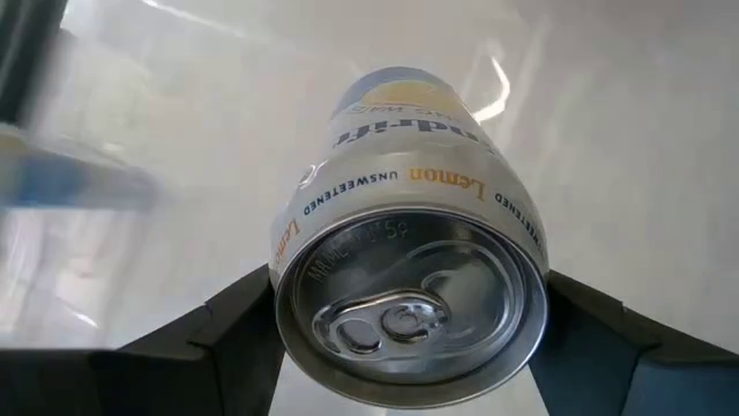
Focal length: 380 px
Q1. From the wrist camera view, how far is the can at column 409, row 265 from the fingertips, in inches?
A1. 1.4

